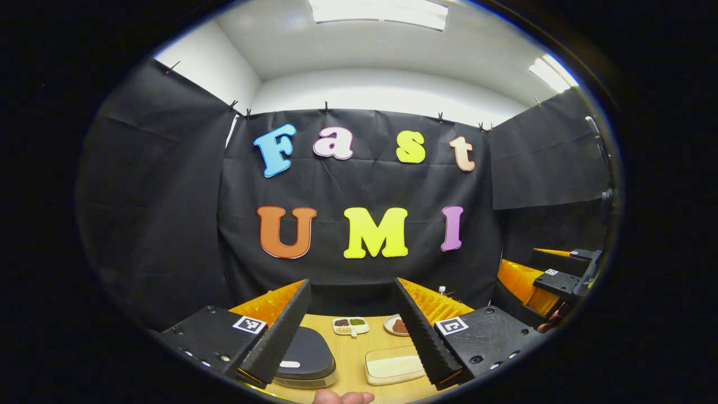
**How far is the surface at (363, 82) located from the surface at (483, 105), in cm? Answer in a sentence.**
As the crow flies, the surface at (363, 82) to the surface at (483, 105) is 129.1 cm.

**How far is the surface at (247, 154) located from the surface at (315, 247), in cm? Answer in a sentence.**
As the crow flies, the surface at (247, 154) to the surface at (315, 247) is 73.8 cm.

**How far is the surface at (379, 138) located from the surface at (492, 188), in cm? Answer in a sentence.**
As the crow flies, the surface at (379, 138) to the surface at (492, 188) is 77.0 cm.

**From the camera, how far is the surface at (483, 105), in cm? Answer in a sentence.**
The distance between the lens and the surface at (483, 105) is 124.3 cm.

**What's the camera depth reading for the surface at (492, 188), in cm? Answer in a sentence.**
Looking through the camera, the surface at (492, 188) is about 85.6 cm away.

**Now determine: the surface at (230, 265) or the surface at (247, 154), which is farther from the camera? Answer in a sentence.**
Measured from the camera, the farther of the surface at (230, 265) and the surface at (247, 154) is the surface at (247, 154).

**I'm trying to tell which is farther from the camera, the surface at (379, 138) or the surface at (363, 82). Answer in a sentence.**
As for the surface at (379, 138) and the surface at (363, 82), the farther away is the surface at (363, 82).

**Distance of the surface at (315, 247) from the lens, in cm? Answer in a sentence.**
The surface at (315, 247) has a depth from the camera of 86.4 cm.

